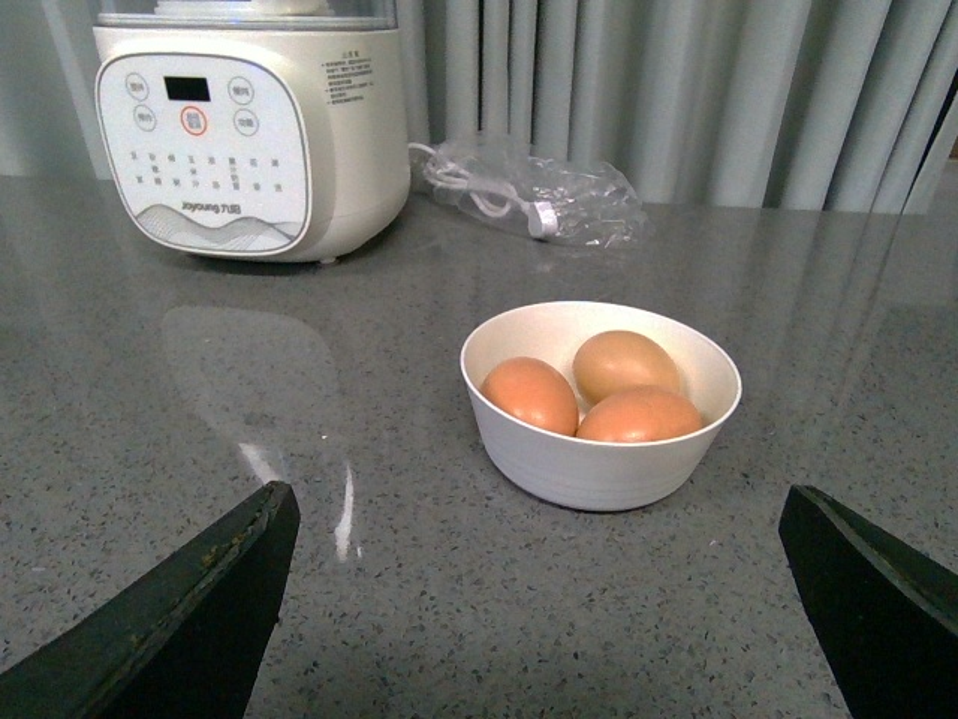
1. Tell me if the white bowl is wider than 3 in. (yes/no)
Yes
